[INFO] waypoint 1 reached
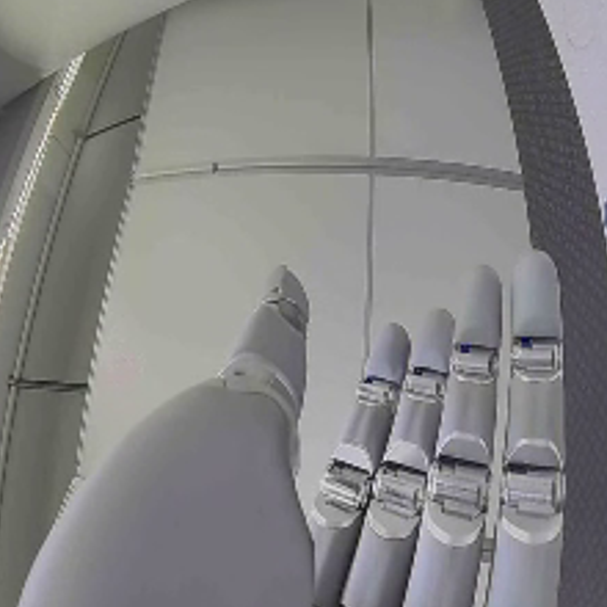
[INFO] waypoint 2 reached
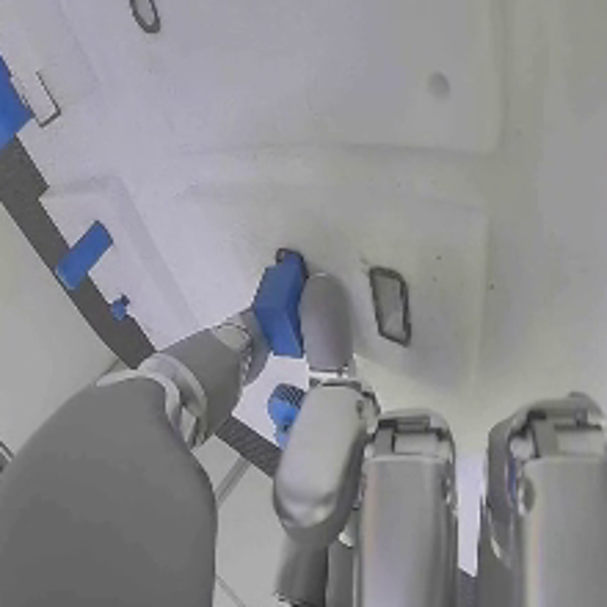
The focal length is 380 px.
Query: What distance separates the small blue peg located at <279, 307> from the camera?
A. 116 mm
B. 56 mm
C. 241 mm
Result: A
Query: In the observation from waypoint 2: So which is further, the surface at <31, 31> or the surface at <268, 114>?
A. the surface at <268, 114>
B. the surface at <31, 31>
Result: B
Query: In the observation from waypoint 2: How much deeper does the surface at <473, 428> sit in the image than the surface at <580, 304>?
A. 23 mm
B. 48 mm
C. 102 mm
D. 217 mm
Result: B
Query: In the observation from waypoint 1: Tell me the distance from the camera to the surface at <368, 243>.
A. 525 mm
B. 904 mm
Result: B
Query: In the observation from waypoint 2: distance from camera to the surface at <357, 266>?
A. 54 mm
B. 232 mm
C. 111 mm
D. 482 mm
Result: C
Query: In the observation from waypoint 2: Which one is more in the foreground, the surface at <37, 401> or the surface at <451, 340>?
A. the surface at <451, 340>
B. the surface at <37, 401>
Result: A
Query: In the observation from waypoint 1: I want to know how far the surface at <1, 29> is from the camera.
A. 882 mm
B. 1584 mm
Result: A
